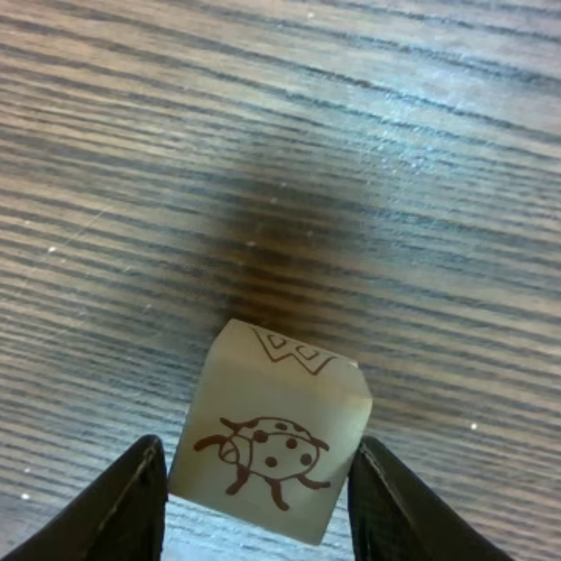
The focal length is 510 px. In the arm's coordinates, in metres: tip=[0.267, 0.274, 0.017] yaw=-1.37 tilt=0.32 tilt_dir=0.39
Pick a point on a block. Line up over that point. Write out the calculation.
Block: pixel (279, 413)
Where the gripper would land: (254, 464)
Offset right in the image: about 0.004 m
Offset up in the image: about 0.011 m
Image right, in the arm's axes = (cos(yaw), sin(yaw)) = (cos(-1.37), sin(-1.37)) = (0.199, -0.980)
Image up, in the arm's axes = (-sin(yaw), cos(yaw)) = (0.980, 0.199)
Move = offset right * image right + offset up * image up = 0.004 * (0.199, -0.980) + 0.011 * (0.980, 0.199) = (0.012, -0.002) m
Goal = tip + move = (0.267, 0.274) + (0.012, -0.002) = (0.279, 0.272) m
Length of the move = sqrt(0.012^2 + (-0.002)^2) = 0.012 m
Lined up already (within 0.02 m)? 0.012 < 0.02, so yes
